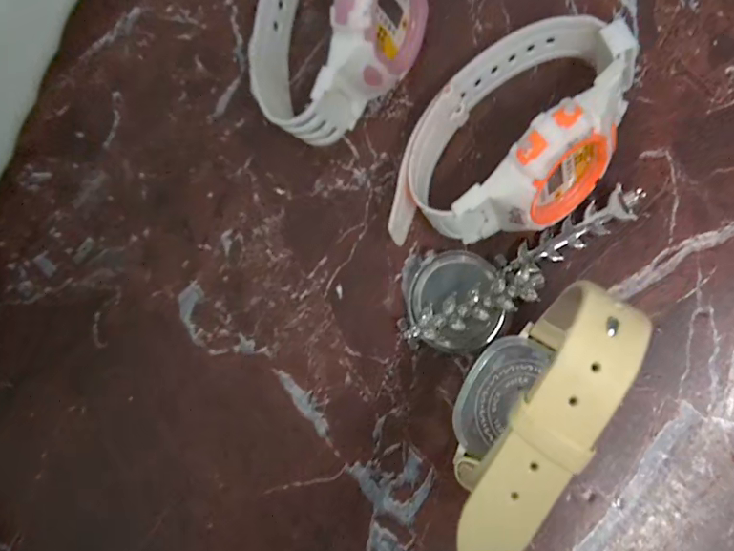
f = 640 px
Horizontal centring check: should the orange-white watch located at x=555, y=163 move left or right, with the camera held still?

left

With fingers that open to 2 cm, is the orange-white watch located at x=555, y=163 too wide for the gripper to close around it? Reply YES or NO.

YES

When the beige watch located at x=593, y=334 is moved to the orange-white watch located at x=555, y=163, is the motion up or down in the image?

up

